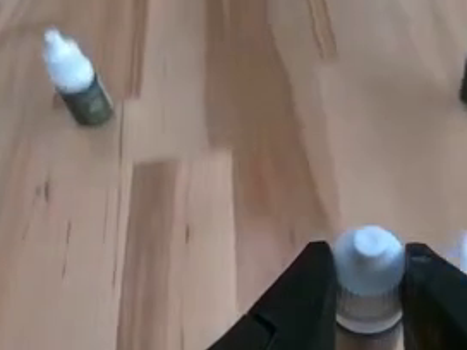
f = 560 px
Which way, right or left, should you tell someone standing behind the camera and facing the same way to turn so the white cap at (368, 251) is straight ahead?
Right.

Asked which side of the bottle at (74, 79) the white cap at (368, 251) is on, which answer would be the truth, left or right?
Right.

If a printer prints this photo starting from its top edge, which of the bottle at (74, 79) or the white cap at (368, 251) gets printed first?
The bottle.

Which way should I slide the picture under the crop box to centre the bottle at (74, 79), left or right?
Right.

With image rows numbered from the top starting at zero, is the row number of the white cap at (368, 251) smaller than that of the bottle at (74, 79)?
No.

